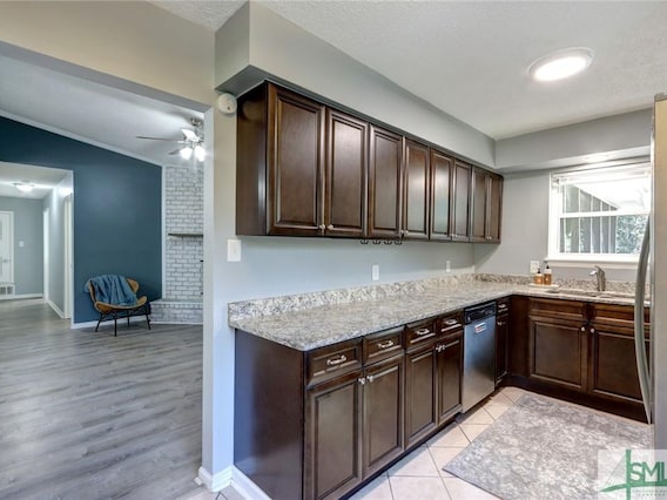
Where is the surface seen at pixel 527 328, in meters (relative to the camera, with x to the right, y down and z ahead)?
(1.81, 0.73, 3.13)

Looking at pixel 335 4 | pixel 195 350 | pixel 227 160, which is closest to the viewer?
pixel 335 4

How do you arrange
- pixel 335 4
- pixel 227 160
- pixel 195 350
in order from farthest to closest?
pixel 195 350 > pixel 227 160 > pixel 335 4

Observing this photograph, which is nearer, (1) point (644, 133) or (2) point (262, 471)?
(2) point (262, 471)

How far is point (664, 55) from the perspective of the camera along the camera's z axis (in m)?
1.99

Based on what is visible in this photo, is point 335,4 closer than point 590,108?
Yes

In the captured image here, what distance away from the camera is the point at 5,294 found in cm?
833

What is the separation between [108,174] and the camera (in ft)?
18.5

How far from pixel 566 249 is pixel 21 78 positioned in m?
5.75

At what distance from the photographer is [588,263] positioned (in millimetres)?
3349

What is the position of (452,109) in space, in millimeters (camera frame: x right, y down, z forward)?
(1005, -1181, 2847)

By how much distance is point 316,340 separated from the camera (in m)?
1.52

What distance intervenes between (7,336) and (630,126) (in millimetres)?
7718

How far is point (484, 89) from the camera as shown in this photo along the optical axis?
2.48 m

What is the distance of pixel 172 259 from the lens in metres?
6.24

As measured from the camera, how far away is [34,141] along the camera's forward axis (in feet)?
16.4

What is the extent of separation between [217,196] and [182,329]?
13.9 feet

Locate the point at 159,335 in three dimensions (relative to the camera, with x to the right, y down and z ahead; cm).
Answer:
(-253, 124, 503)

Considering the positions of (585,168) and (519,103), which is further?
(585,168)

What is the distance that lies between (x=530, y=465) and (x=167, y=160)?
252 inches

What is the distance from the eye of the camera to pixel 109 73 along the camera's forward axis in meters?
1.58

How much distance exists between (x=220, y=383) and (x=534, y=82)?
2823 mm

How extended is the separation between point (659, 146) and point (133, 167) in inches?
262
